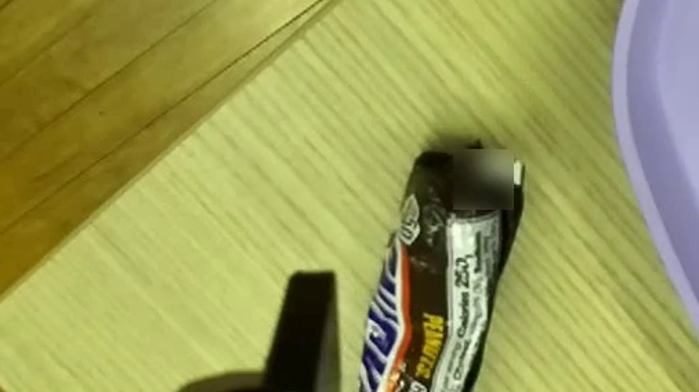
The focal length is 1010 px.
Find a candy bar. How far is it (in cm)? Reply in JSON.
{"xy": [435, 315], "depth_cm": 25.2}
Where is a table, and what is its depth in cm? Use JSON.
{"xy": [234, 216], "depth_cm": 27.1}
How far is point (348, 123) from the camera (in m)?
0.262
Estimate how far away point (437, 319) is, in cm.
25.3
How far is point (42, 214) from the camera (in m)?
1.046
